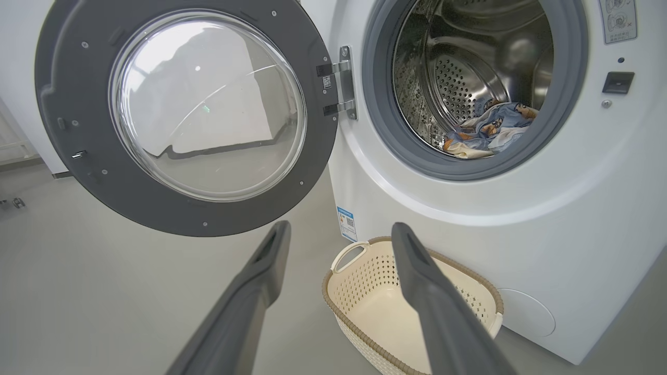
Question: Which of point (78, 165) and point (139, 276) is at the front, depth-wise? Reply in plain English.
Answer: That's point (78, 165).

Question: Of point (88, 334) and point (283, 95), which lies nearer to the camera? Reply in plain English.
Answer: Point (283, 95), it seems.

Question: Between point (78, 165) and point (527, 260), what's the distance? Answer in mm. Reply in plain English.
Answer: About 663 mm.

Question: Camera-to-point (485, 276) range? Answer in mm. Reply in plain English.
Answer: Roughly 447 mm from the viewpoint.

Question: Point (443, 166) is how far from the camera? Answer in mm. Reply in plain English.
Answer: About 442 mm from the camera.

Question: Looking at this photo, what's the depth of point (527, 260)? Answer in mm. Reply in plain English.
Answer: Maybe 380 mm.

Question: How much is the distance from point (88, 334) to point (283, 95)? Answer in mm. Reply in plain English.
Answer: Just about 739 mm.

